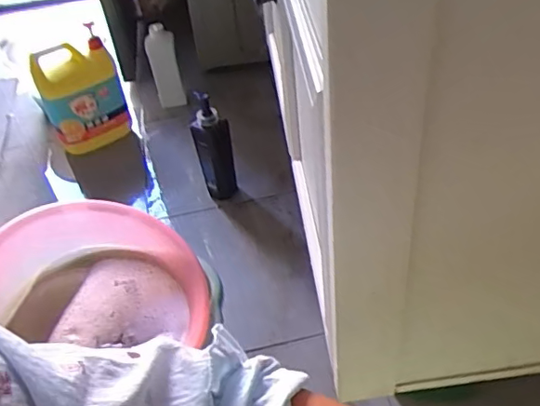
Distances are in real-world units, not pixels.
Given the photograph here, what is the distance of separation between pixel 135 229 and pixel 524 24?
2.577ft

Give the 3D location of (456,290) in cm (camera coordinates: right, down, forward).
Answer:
(15.8, 7.4, 47.4)

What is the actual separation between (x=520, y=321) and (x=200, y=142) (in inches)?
38.75

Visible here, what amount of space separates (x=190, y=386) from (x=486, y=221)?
0.281m

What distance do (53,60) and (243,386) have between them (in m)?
1.457

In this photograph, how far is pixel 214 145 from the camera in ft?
4.425

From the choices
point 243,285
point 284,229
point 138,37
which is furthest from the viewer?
point 138,37

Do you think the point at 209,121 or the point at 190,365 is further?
the point at 209,121

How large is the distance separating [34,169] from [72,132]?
0.278m

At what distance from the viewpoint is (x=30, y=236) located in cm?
96.3

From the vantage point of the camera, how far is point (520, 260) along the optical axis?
458mm

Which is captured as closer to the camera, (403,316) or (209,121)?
(403,316)

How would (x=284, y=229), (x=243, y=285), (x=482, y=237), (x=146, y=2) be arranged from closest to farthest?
(x=482, y=237) → (x=243, y=285) → (x=284, y=229) → (x=146, y=2)

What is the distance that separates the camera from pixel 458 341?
1.598 ft

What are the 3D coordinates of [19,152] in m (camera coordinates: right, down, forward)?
(-0.770, -0.155, 1.720)

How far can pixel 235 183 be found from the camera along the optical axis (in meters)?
1.431

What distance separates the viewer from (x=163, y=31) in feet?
5.636

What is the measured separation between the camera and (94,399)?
0.237 metres

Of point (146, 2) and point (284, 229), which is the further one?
point (146, 2)

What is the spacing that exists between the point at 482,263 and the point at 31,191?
1556 mm

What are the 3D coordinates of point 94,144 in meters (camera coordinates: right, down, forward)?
(-0.498, -0.165, 1.589)

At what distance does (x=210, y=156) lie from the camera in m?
1.377

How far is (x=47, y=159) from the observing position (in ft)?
5.838
